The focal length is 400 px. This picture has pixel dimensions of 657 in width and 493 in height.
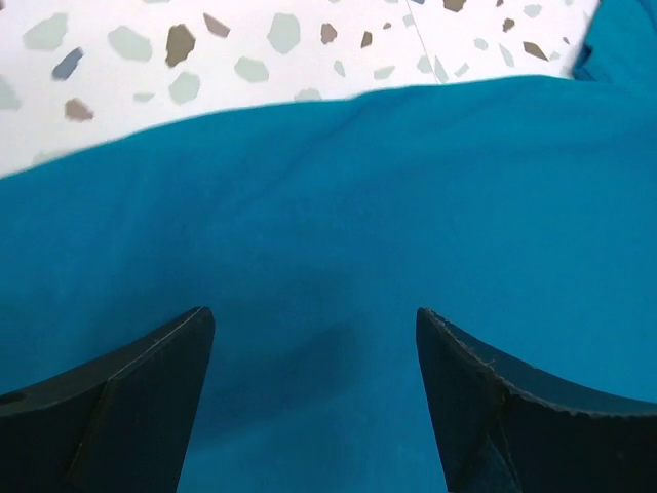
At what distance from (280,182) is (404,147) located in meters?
0.066

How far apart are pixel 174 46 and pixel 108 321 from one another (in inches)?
4.83

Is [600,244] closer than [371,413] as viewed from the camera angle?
No

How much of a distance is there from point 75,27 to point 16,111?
0.142ft

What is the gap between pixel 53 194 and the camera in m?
0.156

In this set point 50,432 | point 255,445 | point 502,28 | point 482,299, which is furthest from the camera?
point 502,28

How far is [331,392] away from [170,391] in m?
0.084

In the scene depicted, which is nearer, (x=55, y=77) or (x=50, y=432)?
(x=50, y=432)

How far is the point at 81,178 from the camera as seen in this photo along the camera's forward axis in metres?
0.160

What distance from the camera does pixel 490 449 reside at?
0.080 metres

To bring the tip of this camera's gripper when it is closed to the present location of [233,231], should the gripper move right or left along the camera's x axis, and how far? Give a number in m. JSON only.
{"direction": "left", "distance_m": 0.035}

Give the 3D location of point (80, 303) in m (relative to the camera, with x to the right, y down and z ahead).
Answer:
(-0.100, 0.021, 0.156)

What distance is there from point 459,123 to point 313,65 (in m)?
0.081

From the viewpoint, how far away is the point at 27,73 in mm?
161

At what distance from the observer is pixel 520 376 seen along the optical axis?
0.084 meters

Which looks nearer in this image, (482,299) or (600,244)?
(482,299)

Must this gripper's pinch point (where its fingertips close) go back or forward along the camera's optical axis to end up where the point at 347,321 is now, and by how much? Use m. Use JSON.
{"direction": "forward", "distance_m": 0.034}

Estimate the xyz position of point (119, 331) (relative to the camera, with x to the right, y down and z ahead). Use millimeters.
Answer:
(-86, 32, 158)

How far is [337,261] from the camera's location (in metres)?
0.184

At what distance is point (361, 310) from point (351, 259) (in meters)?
0.024

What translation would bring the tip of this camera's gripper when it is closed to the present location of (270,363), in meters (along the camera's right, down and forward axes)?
(-0.019, 0.023, 0.020)

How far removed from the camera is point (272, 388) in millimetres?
168

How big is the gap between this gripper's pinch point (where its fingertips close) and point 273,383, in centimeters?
4.1

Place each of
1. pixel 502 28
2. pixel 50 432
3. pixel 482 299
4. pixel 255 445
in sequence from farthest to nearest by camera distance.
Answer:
pixel 502 28, pixel 482 299, pixel 255 445, pixel 50 432

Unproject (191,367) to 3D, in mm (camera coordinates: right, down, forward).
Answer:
(-45, 36, 124)

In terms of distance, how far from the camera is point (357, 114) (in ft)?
0.640

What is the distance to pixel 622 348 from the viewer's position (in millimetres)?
228
